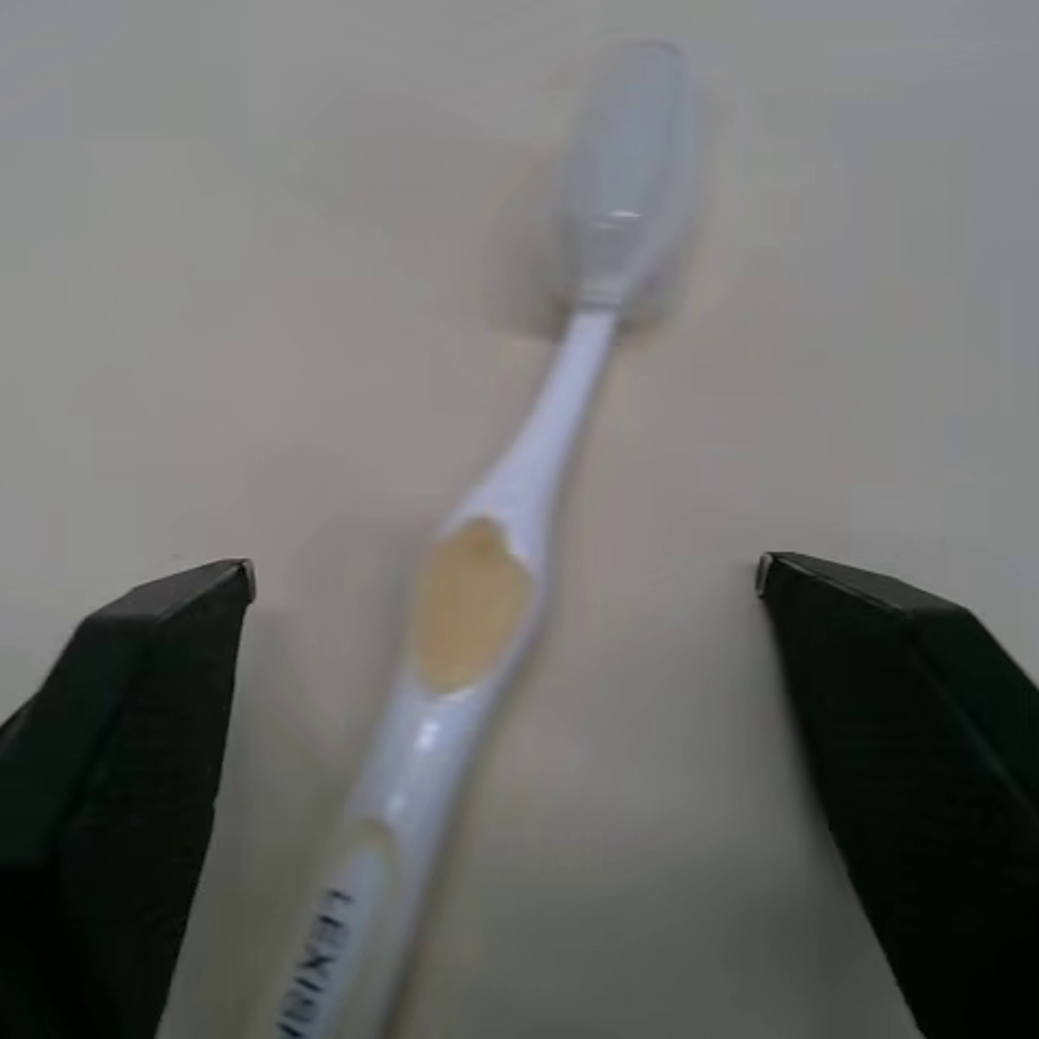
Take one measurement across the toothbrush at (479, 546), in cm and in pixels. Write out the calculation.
Real size ≈ 1.4 cm
Edge pixels: (437, 531), (549, 571)
Size in the image = sqrt((549 - 437)^2 + (571 - 531)^2) = 119 px
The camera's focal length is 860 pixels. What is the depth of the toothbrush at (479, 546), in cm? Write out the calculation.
Distance from the camera = focal length * real size / size in the image = 860 * 1.4 / 119 = 10.1 cm
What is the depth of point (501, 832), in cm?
9.3
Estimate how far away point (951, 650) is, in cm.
6.8
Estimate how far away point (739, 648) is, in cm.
9.8
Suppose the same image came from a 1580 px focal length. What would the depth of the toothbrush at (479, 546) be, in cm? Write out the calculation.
Distance from the camera = focal length * real size / size in the image = 1580 * 1.4 / 119 = 18.6 cm
